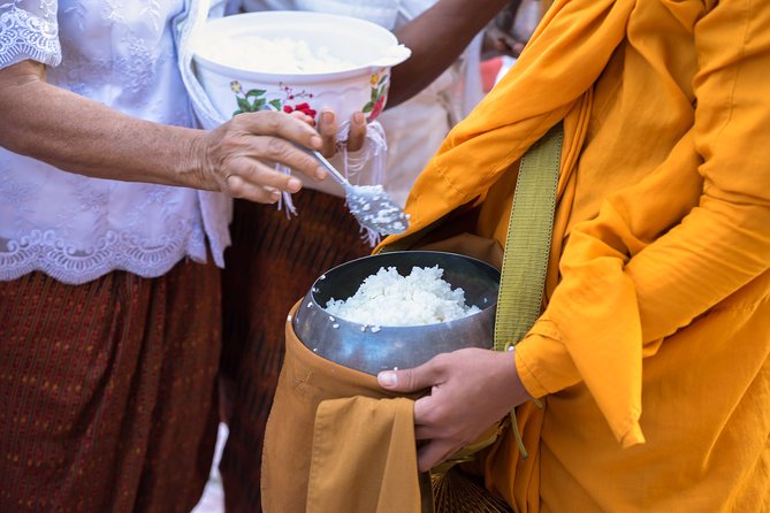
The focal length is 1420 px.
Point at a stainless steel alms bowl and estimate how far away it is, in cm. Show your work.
Position in the image: (396, 338)
Edges: (295, 329), (495, 297)
Size in the image = √((495 - 295)² + (329 - 297)²) = 203 px
True size ≈ 19.7 cm
Depth = focal length · true size / size in the image = 1420 · 19.7 / 203 = 137.8 cm
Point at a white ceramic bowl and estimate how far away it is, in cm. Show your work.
Position in the image: (297, 85)
Edges: (193, 60), (403, 60)
Size in the image = 403 - 193 = 210 px
True size ≈ 24.6 cm
Depth = focal length · true size / size in the image = 1420 · 24.6 / 210 = 166.3 cm
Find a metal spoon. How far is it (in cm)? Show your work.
Position in the image: (365, 199)
Edges: (264, 108), (402, 232)
Size in the image = √((402 - 264)² + (232 - 108)²) = 186 px
True size ≈ 19.3 cm
Depth = focal length · true size / size in the image = 1420 · 19.3 / 186 = 147.3 cm
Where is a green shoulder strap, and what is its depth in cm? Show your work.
Position in the image: (527, 247)
Edges: (523, 457), (555, 125)
Size in the image = √((555 - 523)² + (457 - 125)²) = 334 px
True size ≈ 32.5 cm
Depth = focal length · true size / size in the image = 1420 · 32.5 / 334 = 138.2 cm
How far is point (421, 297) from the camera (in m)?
1.410
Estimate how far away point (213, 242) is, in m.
1.791
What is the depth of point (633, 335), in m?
1.261
